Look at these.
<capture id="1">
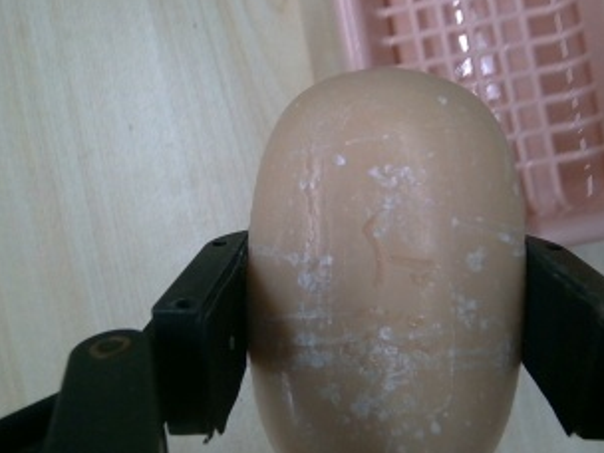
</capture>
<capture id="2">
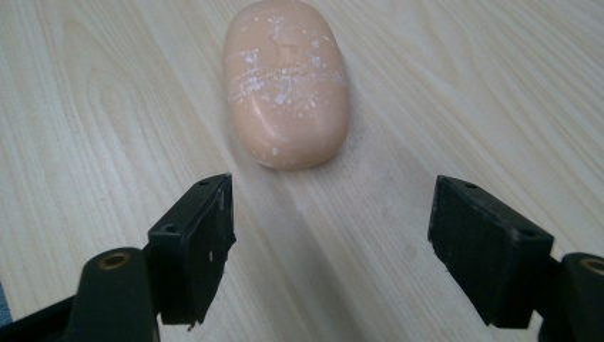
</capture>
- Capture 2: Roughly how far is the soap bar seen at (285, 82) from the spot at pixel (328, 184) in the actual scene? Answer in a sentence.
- The straight-line distance between the soap bar seen at (285, 82) and the spot at pixel (328, 184) is 5.2 centimeters.
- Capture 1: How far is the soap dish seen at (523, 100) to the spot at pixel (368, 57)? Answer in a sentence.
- As the crow flies, the soap dish seen at (523, 100) to the spot at pixel (368, 57) is 5.2 centimeters.
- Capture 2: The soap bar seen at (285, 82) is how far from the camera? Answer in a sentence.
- The soap bar seen at (285, 82) is at a depth of 13.7 centimeters.
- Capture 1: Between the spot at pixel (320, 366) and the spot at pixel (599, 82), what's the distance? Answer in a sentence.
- The vector from the spot at pixel (320, 366) to the spot at pixel (599, 82) has a length of 11.9 centimeters.
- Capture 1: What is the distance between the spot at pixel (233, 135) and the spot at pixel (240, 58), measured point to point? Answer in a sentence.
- The Euclidean distance from the spot at pixel (233, 135) to the spot at pixel (240, 58) measures 2.9 centimeters.
